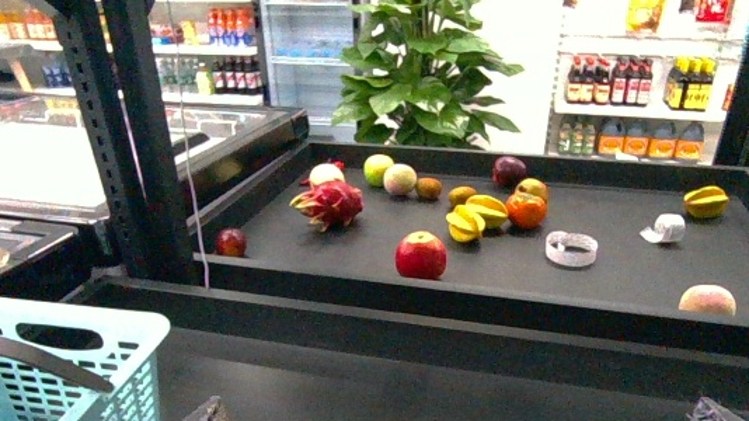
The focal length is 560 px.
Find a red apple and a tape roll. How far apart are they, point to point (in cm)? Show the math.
Red apple: pixel (421, 254), depth ≈ 104.5 cm
Tape roll: pixel (571, 250), depth ≈ 115.5 cm
Gap in the image plane ≈ 31.5 cm
Depth gap = 115.5 − 104.5 = 11.0 cm
Total distance = √(gap in the image plane² + depth gap²) = √(31.5² + 11.0²) = 33.4 cm
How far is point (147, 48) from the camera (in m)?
0.799
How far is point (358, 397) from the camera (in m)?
0.765
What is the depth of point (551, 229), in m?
1.256
